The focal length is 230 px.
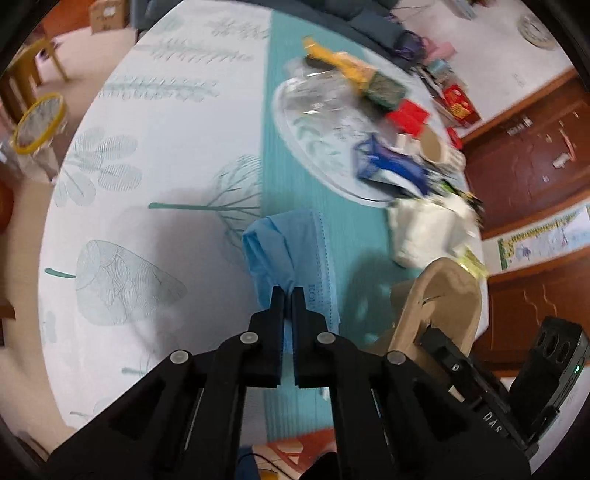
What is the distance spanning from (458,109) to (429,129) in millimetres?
2176

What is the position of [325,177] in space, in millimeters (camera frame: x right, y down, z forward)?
(36, -58, 225)

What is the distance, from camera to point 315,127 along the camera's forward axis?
0.787 ft

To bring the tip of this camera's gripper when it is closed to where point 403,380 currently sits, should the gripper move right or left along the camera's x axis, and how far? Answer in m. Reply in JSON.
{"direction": "right", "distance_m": 0.036}

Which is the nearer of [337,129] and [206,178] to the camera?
[206,178]

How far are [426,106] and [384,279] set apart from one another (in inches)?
20.03

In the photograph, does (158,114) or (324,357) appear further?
(158,114)

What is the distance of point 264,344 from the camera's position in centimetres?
7.9

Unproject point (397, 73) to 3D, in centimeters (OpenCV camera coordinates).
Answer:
(28.6, -42.6, 43.9)

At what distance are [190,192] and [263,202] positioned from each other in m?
0.062

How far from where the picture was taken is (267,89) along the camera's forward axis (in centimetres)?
23.5

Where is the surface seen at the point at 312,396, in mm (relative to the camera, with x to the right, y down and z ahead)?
(19, 139, 158)

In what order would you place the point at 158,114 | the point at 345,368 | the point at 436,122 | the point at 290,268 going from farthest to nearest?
the point at 436,122 > the point at 158,114 > the point at 290,268 > the point at 345,368

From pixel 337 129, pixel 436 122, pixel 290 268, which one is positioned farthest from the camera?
pixel 436 122

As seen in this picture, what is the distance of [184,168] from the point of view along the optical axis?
0.172 m

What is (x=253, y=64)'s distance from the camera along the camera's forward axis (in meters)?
0.241

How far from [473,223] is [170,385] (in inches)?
10.76

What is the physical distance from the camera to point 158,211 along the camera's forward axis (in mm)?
155

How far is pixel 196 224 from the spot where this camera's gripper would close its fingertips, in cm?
9.0

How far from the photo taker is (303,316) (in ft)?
0.314

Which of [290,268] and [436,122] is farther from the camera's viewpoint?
[436,122]

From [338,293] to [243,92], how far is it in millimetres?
236

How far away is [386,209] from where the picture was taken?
24.5 centimetres

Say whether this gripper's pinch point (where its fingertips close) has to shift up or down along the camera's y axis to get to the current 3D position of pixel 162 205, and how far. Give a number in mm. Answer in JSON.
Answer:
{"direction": "up", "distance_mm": 57}

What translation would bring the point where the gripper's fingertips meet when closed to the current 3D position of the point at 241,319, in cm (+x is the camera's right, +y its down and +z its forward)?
(-3.5, 2.9, 2.8)

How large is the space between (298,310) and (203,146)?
6.44 inches

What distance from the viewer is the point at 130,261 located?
0.449ft
